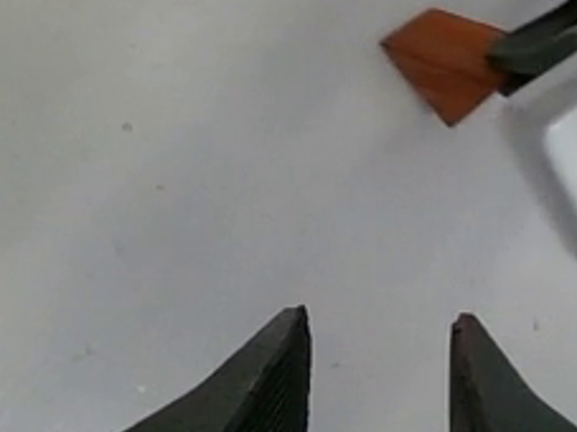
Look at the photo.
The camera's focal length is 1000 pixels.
What's the grasp width for the brown wood block @ column 443, row 47 (millimetres)? Just the number.
Answer: 36
depth from camera for the brown wood block @ column 443, row 47
I need it in millimetres. Just the number.
Answer: 359
